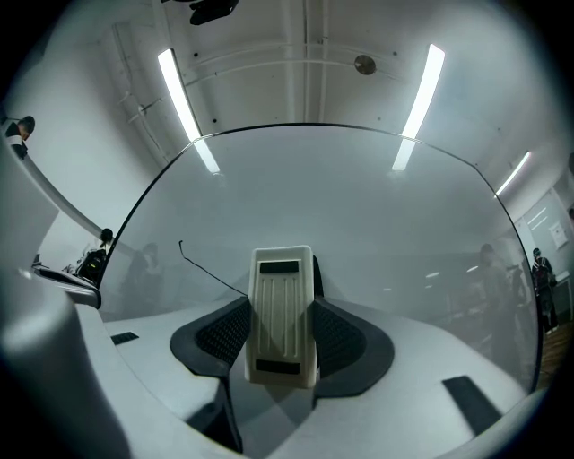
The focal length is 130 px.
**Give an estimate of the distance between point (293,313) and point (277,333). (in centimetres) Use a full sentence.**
The distance separating point (293,313) and point (277,333) is roughly 2 cm.

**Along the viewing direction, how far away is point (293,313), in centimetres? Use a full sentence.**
Point (293,313) is at a depth of 9 cm.

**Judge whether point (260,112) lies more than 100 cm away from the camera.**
yes

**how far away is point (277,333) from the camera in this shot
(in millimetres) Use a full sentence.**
The z-distance from the camera to point (277,333) is 87 mm.

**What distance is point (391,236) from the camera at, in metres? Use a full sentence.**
The distance from the camera to point (391,236) is 0.15 m.

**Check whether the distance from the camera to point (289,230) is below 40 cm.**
yes

